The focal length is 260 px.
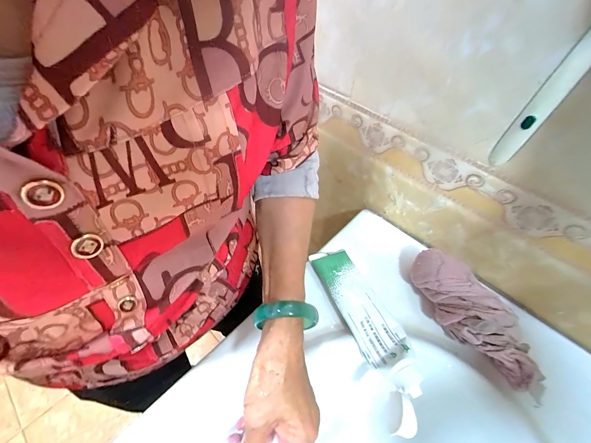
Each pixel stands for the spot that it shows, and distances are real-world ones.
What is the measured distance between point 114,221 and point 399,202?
0.355 m

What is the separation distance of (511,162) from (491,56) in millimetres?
109

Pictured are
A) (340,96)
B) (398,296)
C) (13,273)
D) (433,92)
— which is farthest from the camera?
(398,296)

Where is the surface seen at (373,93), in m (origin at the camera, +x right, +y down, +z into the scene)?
(0.096, -0.157, 0.316)

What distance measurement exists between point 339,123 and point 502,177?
0.707 ft

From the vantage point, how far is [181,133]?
5.22 inches

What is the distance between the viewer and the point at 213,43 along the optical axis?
12.8 centimetres

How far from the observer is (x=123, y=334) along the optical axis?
6.80 inches

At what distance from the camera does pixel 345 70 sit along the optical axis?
0.324 meters

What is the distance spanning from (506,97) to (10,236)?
0.314m

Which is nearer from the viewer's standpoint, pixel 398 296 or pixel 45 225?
pixel 45 225

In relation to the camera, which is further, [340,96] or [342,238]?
[342,238]

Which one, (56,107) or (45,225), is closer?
(56,107)

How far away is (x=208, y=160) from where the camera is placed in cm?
14.4

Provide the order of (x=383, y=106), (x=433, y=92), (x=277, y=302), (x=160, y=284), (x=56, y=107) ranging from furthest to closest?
(x=383, y=106) > (x=433, y=92) > (x=277, y=302) > (x=160, y=284) > (x=56, y=107)

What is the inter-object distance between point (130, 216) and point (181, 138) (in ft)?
0.158

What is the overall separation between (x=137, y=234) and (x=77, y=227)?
0.025m

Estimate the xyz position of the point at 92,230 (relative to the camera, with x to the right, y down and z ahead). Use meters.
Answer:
(-0.099, 0.004, 0.125)

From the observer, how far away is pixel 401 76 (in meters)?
0.280

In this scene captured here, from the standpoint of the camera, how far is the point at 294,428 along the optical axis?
0.204 meters

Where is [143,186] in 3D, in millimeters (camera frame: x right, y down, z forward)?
(-78, -18, 132)

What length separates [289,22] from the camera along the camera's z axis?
159 mm

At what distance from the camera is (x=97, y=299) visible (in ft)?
0.560
